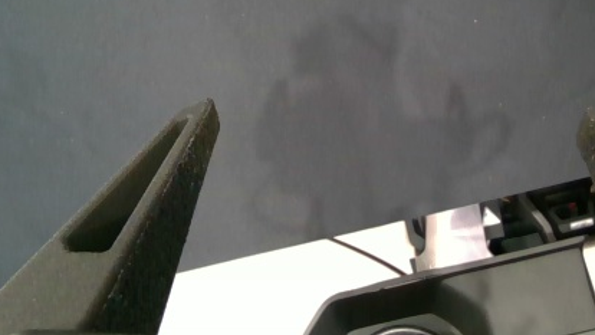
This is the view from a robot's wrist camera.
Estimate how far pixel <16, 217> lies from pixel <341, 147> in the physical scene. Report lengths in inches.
They're about 8.4 in apart.
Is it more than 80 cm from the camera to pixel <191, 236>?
No
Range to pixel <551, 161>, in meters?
It's about 0.285 m away.
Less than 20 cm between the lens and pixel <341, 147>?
No
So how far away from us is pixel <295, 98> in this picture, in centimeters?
Maybe 28.8 cm.
